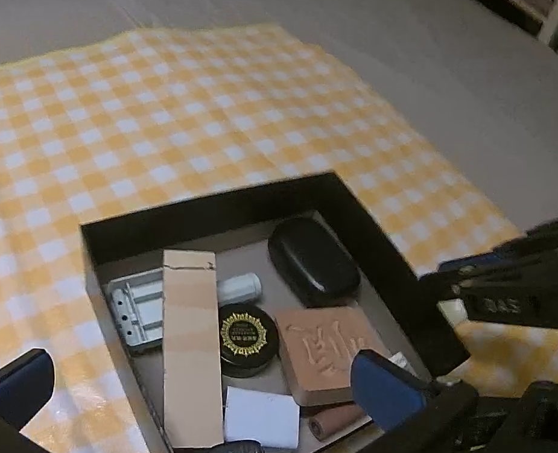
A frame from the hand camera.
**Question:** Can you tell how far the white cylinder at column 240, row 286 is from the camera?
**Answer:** about 0.309 m

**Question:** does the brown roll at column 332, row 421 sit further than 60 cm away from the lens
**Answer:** no

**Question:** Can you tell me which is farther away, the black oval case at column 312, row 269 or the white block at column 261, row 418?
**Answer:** the black oval case

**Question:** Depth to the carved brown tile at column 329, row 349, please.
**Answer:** about 0.286 m

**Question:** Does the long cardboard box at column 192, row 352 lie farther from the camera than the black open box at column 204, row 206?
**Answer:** no

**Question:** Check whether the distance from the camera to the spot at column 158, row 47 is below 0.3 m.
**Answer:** no

